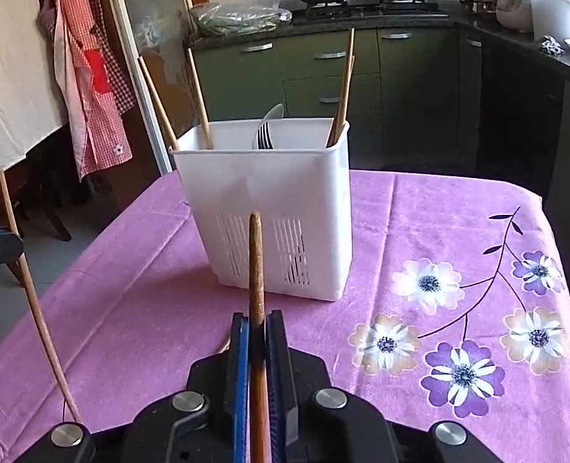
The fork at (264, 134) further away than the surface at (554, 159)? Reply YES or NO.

NO

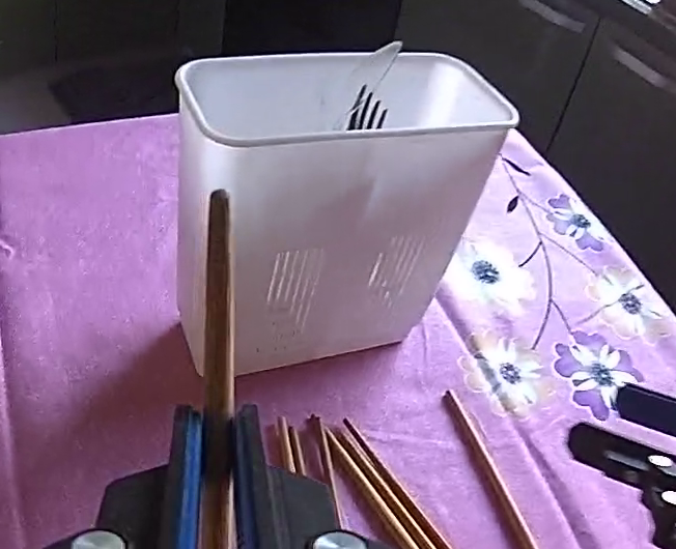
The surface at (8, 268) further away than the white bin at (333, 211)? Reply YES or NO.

YES

